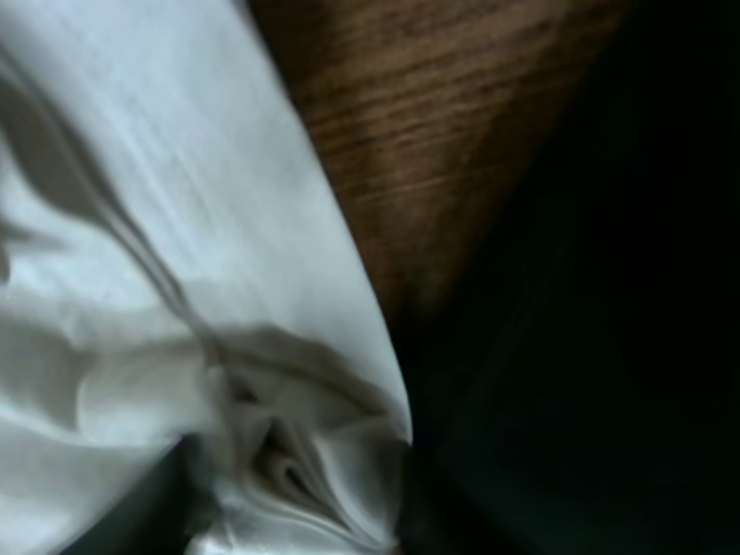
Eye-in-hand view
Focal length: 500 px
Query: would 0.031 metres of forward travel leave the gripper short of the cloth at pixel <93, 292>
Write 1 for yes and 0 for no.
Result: 0
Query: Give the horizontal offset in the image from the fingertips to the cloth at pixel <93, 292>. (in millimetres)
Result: left: 41 millimetres
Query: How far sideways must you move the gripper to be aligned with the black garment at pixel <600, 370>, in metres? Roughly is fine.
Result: right: 0.05 metres
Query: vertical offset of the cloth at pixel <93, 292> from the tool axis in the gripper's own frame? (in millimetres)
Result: up: 27 millimetres
